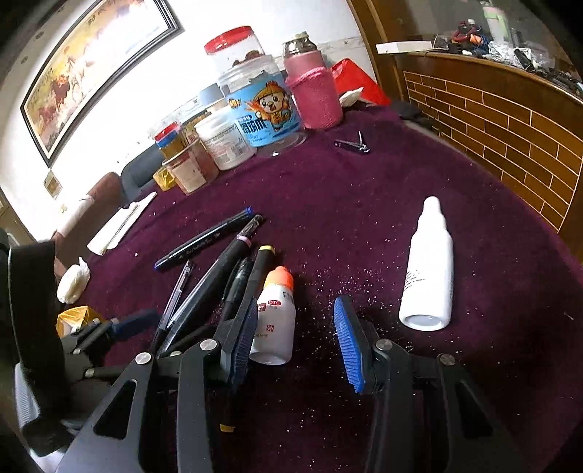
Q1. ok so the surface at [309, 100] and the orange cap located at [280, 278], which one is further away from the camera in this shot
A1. It's the surface at [309, 100].

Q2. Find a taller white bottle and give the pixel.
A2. [430, 269]

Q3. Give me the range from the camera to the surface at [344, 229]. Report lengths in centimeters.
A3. Its depth is about 18.4 cm.

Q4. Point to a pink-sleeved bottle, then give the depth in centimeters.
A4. [315, 95], 29.8 cm

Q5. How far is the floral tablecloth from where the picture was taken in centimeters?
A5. I don't see any floral tablecloth in this image.

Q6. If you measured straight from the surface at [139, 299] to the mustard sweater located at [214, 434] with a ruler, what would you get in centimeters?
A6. I can't tell, because I don't see any mustard sweater.

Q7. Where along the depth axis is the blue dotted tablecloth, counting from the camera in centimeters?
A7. I don't see any blue dotted tablecloth in this image.

